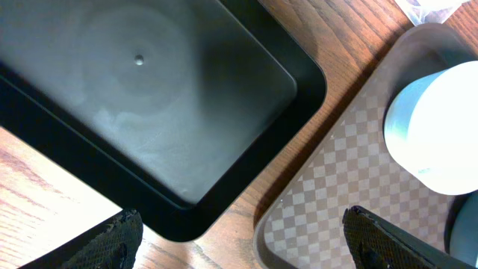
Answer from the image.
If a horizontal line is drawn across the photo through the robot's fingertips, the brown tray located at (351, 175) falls above it.
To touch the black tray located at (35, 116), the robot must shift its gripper 16.4 centimetres to the left, 0.1 centimetres up and 10.7 centimetres forward.
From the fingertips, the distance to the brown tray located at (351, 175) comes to 20.1 centimetres.
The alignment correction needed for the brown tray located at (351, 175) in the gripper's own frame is 11.8 centimetres to the right and 8.0 centimetres down.
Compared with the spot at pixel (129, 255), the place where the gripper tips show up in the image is higher.
